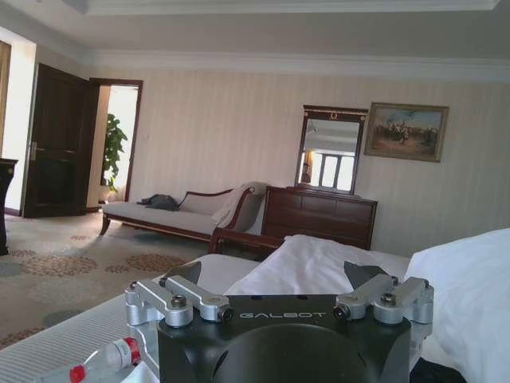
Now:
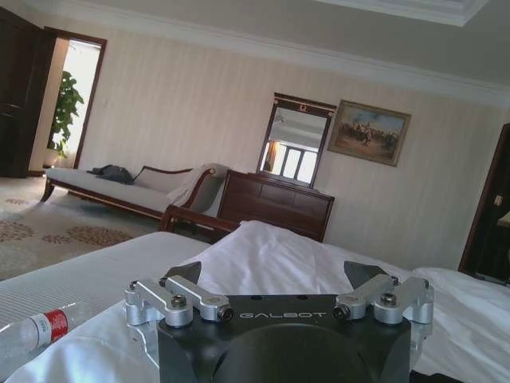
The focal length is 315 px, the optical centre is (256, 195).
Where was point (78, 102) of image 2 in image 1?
[122, 139]
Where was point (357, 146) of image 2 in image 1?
[395, 146]
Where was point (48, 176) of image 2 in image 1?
[104, 211]
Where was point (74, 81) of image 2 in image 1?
[118, 121]
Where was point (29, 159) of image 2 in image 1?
[86, 197]
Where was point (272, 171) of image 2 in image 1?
[310, 182]
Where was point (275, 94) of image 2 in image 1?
[304, 107]
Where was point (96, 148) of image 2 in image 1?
[143, 180]
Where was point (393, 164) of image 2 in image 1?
[436, 160]
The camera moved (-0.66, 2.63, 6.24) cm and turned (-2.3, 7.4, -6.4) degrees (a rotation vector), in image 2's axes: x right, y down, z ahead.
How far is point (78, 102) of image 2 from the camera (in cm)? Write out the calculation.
In image 1: (122, 139)
Lens distortion: small
With the camera's turn undone = (122, 139) rotated by (2.3, -7.4, 6.4) degrees = (78, 104)
Shift in y = 104 - 102 = 2 px, too small to triangulate
Estimated depth ≈ 477.9 cm
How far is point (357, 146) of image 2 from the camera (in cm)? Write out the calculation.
In image 1: (395, 146)
Lens distortion: small
With the camera's turn undone = (395, 146) rotated by (2.3, -7.4, 6.4) degrees = (354, 149)
Shift in x = 354 - 357 = -3 px, too small to triangulate
Estimated depth ≈ 359.7 cm
